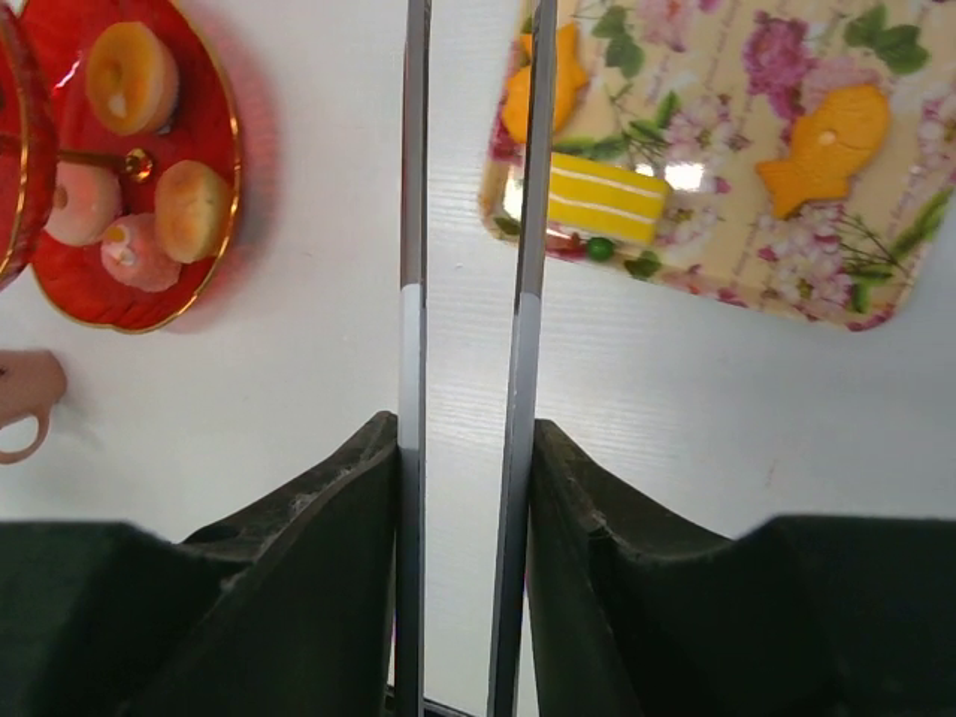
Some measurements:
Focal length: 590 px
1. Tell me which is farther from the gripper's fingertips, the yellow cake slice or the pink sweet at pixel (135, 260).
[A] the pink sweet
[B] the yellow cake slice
[A]
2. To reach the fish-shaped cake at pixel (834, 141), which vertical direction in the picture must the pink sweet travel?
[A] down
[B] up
[B]
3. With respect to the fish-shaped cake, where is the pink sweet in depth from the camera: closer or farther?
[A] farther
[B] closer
[A]
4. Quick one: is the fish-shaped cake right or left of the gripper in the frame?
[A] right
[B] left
[A]
